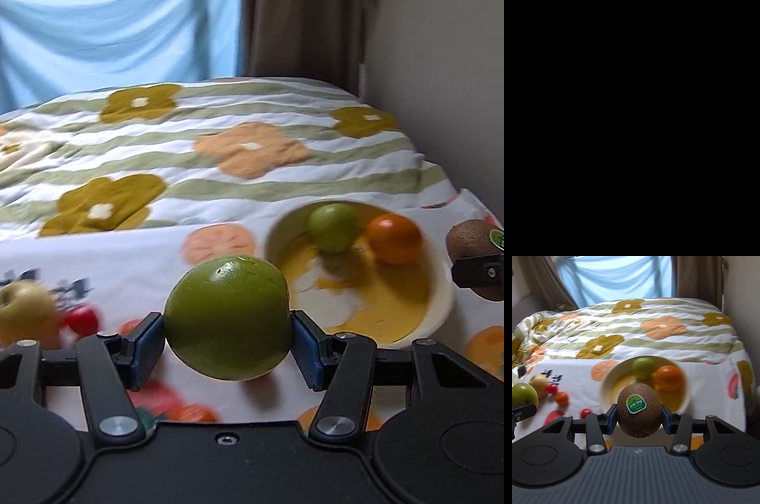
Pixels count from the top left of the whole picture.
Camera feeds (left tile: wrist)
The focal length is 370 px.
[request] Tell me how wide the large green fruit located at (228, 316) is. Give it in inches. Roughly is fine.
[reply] 2 inches.
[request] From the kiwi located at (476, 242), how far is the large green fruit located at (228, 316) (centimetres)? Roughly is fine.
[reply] 16 centimetres.
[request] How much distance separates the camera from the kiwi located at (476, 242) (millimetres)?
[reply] 184 millimetres.
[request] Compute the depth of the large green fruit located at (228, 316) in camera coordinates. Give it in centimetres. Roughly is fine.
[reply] 13 centimetres.
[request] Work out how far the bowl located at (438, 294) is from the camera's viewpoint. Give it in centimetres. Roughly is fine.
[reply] 32 centimetres.
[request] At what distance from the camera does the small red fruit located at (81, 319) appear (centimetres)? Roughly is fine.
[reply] 31 centimetres.
